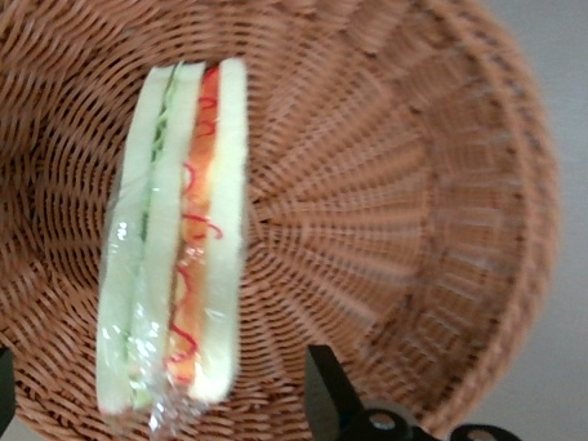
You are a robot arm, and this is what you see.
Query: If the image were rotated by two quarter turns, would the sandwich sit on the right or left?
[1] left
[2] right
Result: 2
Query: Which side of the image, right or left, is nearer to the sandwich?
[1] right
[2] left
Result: 2
